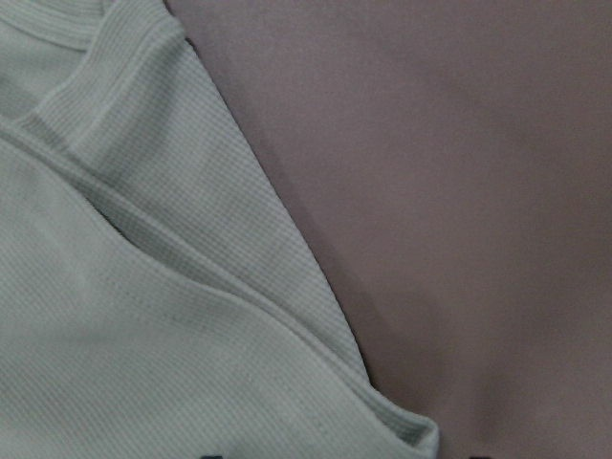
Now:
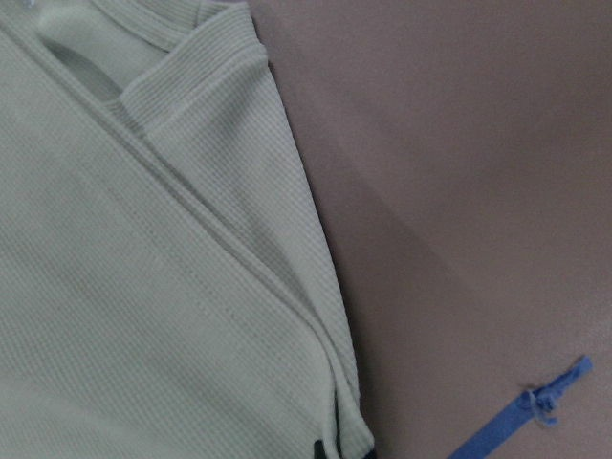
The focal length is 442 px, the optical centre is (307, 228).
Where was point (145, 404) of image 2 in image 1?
out of view
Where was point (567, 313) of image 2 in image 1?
out of view
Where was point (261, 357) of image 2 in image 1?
out of view
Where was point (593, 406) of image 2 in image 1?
out of view
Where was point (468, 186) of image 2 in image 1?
[560, 310]
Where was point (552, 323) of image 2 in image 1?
out of view
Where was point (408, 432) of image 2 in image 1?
out of view
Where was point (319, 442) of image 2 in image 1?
out of view
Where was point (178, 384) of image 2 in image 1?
out of view
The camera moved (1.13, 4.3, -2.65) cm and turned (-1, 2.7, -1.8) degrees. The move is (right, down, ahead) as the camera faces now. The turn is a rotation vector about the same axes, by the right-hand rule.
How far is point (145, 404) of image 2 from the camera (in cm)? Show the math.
Same point in image 1: out of view, so can't triangulate
Depth ≈ 16.9 cm
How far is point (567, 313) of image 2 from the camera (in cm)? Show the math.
Same point in image 1: out of view, so can't triangulate
Depth ≈ 17.3 cm
